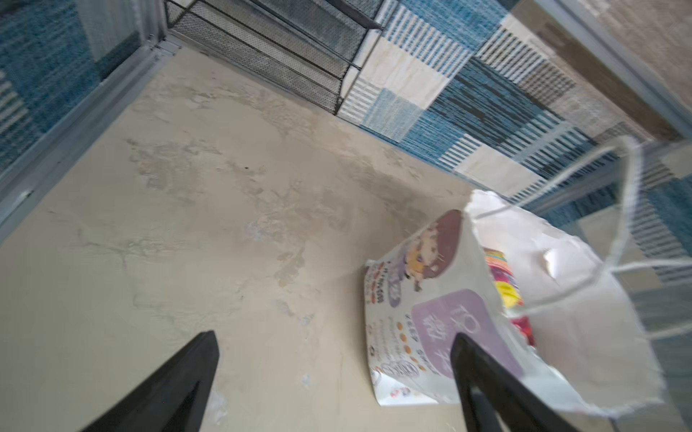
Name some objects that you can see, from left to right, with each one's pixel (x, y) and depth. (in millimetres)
1. colorful snack package: [505, 283], 289 mm
2. white paper gift bag: [592, 354], 265 mm

